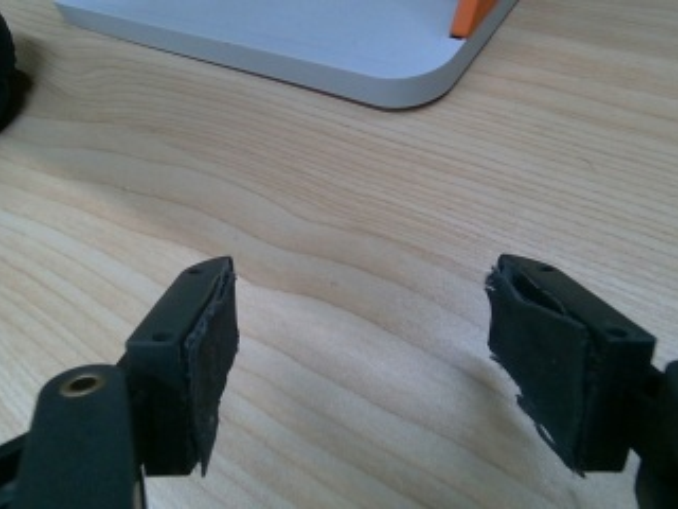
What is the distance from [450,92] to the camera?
0.572ft

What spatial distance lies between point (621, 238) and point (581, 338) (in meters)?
0.08

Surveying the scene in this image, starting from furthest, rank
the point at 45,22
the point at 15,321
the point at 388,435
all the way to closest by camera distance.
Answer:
the point at 45,22 > the point at 15,321 > the point at 388,435

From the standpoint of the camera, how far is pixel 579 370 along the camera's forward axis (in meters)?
0.07

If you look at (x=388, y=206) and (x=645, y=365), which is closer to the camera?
(x=645, y=365)

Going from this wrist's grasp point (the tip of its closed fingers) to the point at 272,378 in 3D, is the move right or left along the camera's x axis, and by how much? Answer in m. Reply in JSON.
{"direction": "left", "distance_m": 0.023}

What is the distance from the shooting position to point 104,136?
0.626 feet

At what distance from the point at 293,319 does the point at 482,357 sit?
51 mm

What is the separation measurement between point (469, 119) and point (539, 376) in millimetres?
111

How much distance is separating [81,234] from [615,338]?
0.16 metres

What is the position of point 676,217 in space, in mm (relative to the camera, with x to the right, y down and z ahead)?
(94, -10, 131)

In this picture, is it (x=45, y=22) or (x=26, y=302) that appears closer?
(x=26, y=302)

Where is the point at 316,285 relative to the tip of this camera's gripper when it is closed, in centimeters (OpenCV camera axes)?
(-1.2, 0.3, 2.2)

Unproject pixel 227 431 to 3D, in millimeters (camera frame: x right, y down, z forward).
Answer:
(-28, 44, 114)

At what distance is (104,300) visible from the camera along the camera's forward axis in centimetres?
14.3

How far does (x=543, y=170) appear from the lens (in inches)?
5.78

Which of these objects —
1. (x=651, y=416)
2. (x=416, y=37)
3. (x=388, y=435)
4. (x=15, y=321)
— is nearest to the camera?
(x=651, y=416)

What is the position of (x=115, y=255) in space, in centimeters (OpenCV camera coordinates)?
(-7.5, 0.0, 15.3)

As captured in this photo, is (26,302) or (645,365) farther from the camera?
(26,302)

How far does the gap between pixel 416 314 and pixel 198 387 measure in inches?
2.77

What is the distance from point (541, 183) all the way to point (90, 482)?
0.14 m

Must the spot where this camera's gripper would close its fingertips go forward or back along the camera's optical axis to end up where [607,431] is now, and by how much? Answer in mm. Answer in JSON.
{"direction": "back", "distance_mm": 45}

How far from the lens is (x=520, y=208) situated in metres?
0.14

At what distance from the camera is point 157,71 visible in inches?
8.38

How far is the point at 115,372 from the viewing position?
0.211 ft

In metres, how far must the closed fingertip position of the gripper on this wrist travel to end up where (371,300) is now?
0.02

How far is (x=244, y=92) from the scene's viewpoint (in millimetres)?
193
